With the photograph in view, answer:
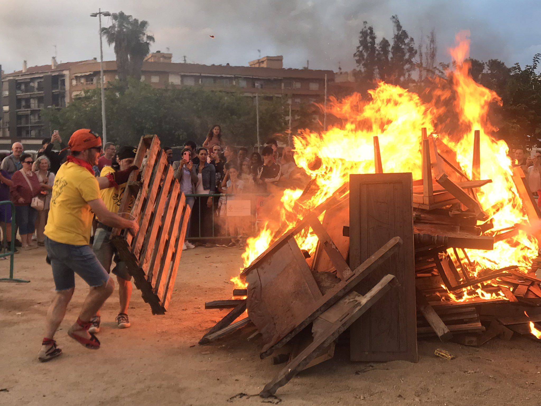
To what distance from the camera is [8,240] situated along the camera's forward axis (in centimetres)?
1081

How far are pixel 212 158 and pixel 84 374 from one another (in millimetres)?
7409

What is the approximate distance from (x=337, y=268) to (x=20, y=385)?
3.04 m

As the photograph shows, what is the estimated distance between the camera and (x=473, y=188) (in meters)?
6.04

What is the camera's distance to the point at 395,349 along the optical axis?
4629mm

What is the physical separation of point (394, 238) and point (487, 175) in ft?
9.28

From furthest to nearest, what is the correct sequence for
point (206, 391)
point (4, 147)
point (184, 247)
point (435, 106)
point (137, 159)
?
point (4, 147), point (184, 247), point (435, 106), point (137, 159), point (206, 391)

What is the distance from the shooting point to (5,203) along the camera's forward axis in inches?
323

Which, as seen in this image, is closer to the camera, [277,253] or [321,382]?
[321,382]

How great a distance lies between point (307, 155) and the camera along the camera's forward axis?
24.1 ft

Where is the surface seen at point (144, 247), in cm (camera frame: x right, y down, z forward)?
(-130, 46, 516)

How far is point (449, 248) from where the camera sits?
5.62 meters

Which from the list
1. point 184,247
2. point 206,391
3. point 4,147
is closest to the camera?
point 206,391

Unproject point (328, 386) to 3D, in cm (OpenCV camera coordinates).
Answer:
(49, 153, 419)

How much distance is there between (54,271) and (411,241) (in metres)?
3.50

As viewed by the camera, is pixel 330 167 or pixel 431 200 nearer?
pixel 431 200

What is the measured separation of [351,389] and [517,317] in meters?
2.20

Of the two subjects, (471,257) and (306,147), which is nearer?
(471,257)

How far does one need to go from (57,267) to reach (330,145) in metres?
3.97

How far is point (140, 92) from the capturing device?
46.8m

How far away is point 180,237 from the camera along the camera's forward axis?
644 cm

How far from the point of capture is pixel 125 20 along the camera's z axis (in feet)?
195

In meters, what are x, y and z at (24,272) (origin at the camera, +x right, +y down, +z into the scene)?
(-4.34, 1.22, 8.84)
